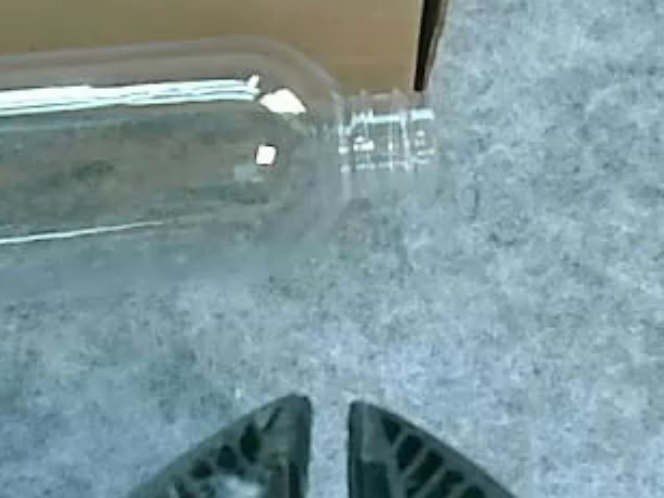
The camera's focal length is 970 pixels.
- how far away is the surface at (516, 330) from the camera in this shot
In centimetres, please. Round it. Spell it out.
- seventeen centimetres
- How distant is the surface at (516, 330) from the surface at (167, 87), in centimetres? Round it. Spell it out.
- seven centimetres
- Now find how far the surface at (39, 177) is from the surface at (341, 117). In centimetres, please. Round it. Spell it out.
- five centimetres
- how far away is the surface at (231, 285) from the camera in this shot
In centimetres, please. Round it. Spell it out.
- eighteen centimetres
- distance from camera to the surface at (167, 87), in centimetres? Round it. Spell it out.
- sixteen centimetres
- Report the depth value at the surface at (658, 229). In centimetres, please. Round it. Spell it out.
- eighteen centimetres
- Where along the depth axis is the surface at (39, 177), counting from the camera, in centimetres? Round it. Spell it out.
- sixteen centimetres
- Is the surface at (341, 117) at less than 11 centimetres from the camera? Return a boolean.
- false
